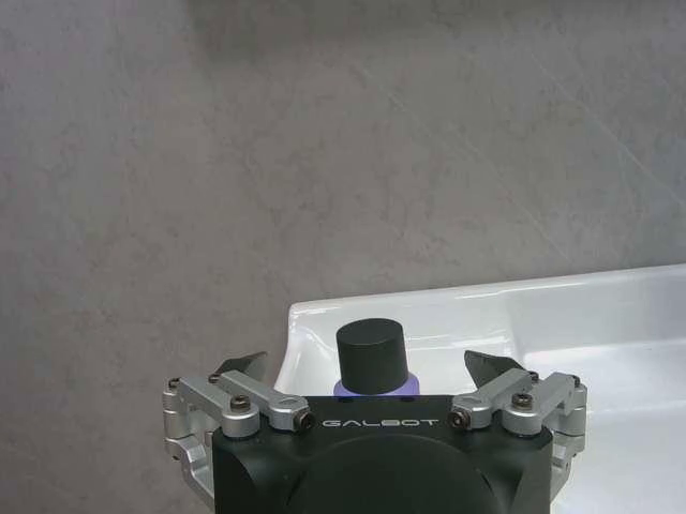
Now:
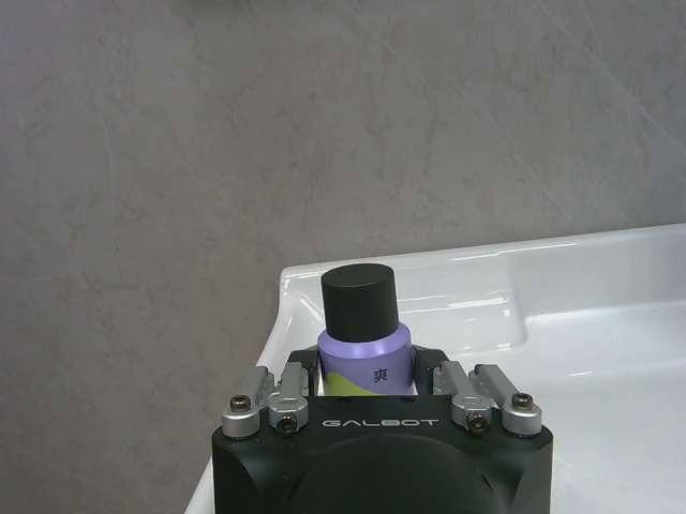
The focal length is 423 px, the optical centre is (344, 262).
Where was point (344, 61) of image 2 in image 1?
[352, 111]
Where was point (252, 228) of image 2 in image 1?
[262, 265]
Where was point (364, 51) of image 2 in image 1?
[371, 103]
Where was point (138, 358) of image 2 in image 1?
[150, 388]
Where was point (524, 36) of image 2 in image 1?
[521, 90]
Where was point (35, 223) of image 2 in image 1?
[56, 258]
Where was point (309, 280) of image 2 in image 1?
[317, 315]
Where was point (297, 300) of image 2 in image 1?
[305, 335]
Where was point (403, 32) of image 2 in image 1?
[408, 85]
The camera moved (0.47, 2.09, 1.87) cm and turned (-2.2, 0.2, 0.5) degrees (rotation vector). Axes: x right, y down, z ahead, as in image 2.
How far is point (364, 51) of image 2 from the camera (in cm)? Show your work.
Same point in image 1: (371, 103)
Lens distortion: small
Without the rotation = (371, 103) rotated by (2.2, -0.2, -0.5) degrees = (368, 84)
Parallax in y = 84 - 51 = 33 px
Pixels from centre = 84 - 262 = -178 px
Depth = (focal length * move down - pixels from centre * move ahead) / parallax = (423 * 2.09 - (-178) * 1.87) / 33 = (884.07 - (-332.86)) / 33 = 1216.93 / 33 = 36.9 cm
